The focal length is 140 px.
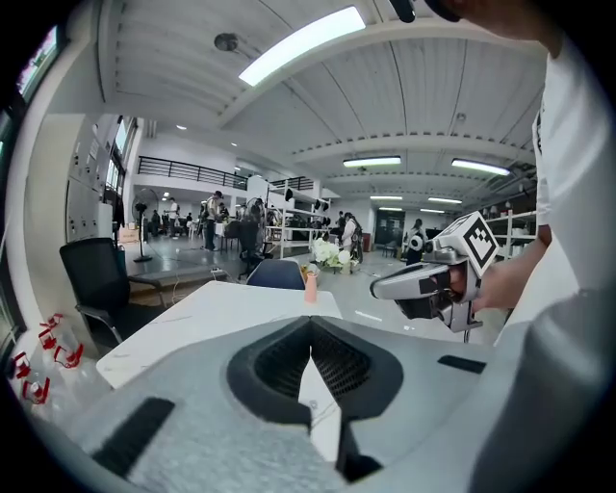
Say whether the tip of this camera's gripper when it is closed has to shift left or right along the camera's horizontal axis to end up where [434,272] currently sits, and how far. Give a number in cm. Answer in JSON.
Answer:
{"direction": "right", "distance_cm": 15.7}

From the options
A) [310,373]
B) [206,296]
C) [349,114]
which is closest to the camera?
[310,373]

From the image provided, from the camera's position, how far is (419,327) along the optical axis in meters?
1.43

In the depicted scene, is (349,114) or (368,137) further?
(368,137)

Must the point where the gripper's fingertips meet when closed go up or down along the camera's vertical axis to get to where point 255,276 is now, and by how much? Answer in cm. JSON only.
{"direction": "down", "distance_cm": 18.4}

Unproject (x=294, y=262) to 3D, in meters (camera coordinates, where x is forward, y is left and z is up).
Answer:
(1.143, 0.107, -0.138)

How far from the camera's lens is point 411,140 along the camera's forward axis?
1.92 metres

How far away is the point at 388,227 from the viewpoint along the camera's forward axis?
18.192 ft

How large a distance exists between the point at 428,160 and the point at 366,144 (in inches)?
65.61

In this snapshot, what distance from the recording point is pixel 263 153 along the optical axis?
287.1 cm

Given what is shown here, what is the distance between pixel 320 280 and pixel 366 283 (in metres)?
0.97

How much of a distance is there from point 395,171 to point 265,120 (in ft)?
11.89

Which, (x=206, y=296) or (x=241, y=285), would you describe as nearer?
(x=206, y=296)

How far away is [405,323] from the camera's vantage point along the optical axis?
1564mm

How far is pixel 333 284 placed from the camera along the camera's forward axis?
2.83 m

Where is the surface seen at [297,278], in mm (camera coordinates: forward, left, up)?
(1054, 71, -250)

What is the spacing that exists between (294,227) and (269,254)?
89.4 cm

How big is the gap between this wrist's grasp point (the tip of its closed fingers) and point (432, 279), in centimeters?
16.0

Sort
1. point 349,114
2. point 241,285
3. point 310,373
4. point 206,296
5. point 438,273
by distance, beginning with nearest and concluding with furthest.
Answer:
point 438,273 → point 310,373 → point 206,296 → point 241,285 → point 349,114

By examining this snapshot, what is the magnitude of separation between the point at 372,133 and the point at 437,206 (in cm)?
470.5

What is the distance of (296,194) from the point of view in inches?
124.17

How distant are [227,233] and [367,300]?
3175mm

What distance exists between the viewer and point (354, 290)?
8.480ft

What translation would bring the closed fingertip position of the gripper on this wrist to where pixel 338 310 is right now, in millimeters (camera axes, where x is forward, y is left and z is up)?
(493, -128, -237)

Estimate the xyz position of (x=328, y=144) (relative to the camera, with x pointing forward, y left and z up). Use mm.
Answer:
(2773, -457, 2173)

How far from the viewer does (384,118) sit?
5.502ft

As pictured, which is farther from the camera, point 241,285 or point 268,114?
point 268,114
